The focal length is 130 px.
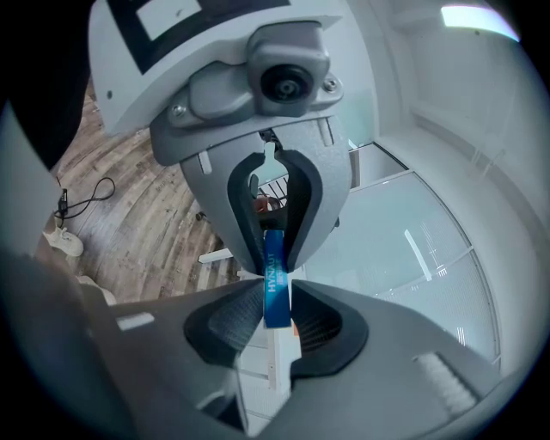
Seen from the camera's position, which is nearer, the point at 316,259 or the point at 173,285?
the point at 173,285

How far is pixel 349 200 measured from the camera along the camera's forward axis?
1.280 meters

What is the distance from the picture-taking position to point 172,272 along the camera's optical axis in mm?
776

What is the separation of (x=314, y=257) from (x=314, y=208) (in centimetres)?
117.7

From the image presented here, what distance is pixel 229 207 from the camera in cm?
8.5

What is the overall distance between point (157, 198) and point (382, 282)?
1877 mm

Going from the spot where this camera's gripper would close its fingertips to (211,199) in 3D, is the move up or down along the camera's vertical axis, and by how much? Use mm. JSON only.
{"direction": "up", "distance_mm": 65}

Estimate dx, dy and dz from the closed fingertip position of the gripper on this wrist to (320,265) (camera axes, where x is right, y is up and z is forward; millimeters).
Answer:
(415, -363, 984)

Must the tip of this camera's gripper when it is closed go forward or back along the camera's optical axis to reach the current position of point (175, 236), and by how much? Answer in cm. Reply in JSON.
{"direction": "forward", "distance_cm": 78.2}

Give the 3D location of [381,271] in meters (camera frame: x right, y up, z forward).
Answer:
(0.845, -0.423, 0.816)

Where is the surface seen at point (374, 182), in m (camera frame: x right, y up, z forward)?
(1.112, 0.408, 1.226)

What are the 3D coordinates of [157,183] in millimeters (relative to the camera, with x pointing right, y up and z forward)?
(-962, 289, 824)

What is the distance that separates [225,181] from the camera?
0.075 m

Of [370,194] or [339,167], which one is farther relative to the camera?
[370,194]

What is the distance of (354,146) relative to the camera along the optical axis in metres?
1.678

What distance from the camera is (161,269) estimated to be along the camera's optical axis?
71.0 centimetres

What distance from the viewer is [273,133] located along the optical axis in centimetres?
6.5

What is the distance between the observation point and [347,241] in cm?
108.6

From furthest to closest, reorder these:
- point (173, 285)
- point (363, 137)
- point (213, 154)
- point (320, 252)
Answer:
point (363, 137) → point (320, 252) → point (173, 285) → point (213, 154)

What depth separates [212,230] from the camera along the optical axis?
1262 mm

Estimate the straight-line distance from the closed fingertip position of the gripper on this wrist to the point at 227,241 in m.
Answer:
0.048

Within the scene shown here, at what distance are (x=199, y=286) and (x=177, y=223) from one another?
57.0 centimetres

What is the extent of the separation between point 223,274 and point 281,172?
1.727m

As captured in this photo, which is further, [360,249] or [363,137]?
[363,137]

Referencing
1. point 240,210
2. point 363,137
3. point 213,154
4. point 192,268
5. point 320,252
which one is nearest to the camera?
point 213,154

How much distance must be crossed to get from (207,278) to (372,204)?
1.749 m

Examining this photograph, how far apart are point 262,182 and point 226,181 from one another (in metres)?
2.263
